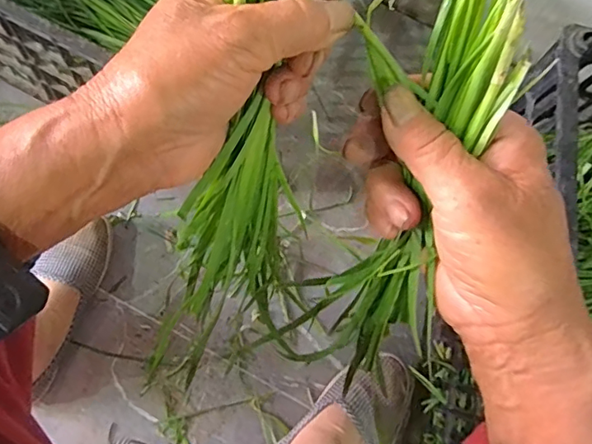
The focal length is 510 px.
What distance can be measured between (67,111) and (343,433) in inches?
20.38

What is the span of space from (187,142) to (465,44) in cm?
12.2

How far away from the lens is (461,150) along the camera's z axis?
0.213 metres

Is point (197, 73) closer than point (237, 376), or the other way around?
point (197, 73)

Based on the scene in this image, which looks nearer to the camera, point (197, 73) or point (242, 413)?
point (197, 73)

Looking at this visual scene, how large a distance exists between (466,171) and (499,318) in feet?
0.198

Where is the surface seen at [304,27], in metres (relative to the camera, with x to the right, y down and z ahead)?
(0.003, -0.075, 0.191)

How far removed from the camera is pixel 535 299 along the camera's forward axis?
0.682 ft

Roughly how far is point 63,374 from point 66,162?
51.6cm

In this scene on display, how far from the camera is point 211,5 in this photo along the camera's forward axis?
0.611 feet

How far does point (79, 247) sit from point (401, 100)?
505 mm

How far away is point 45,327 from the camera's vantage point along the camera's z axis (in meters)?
0.569

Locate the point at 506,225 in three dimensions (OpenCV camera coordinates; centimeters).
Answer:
(7.8, 0.0, 20.4)

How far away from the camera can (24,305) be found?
17.4 cm

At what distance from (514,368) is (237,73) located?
16.4 centimetres

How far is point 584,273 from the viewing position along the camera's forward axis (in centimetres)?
61.4

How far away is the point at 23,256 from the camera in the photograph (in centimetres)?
21.0

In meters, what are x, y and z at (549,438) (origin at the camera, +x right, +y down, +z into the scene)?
(0.099, 0.084, 0.230)

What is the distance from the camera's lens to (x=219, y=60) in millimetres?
177

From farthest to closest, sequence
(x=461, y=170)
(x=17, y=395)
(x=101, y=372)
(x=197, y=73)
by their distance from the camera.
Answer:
(x=101, y=372), (x=17, y=395), (x=461, y=170), (x=197, y=73)

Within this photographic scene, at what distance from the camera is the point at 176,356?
2.136 feet

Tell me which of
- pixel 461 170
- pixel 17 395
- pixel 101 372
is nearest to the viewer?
pixel 461 170

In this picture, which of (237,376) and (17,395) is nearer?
(17,395)
